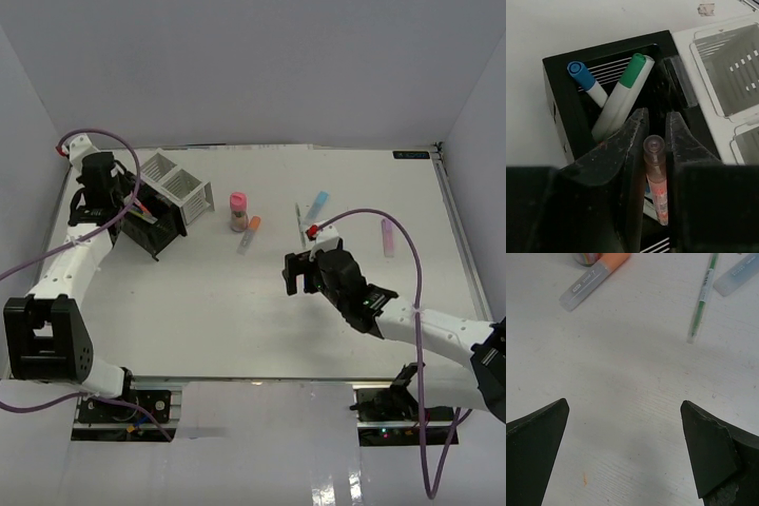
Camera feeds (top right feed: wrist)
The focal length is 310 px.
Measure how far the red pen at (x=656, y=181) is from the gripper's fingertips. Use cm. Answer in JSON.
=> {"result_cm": 3.0}
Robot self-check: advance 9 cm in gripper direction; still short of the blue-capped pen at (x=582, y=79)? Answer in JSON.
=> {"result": false}
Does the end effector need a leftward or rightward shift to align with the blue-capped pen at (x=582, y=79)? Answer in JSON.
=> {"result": "left"}
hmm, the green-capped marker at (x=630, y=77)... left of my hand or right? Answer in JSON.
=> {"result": "left"}
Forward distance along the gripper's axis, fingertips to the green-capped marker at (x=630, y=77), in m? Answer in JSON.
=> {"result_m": 0.088}
